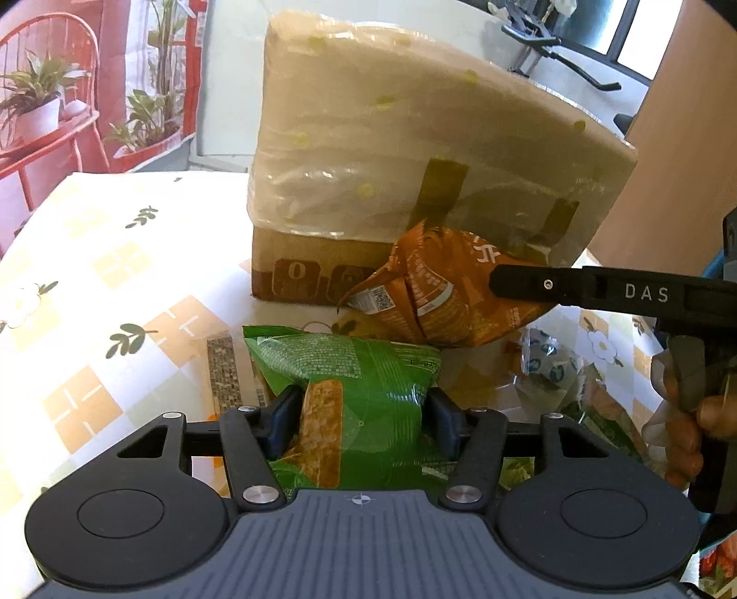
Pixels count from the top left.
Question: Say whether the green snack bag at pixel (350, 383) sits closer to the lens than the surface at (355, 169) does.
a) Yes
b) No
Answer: a)

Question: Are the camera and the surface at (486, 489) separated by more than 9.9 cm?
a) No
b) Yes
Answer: a)

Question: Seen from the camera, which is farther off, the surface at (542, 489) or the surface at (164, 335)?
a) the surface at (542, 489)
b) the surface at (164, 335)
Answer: b)

